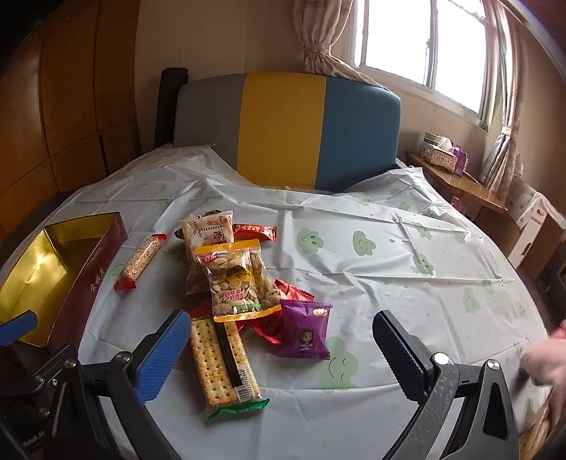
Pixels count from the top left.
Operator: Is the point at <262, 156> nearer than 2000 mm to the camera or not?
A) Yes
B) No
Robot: A
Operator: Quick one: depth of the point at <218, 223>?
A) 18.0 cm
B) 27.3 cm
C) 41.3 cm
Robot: B
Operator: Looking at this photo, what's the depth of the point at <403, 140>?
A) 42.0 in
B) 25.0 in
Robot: A
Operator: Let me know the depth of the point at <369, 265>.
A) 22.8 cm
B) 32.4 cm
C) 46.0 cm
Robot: B
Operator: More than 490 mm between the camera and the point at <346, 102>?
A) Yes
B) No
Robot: A
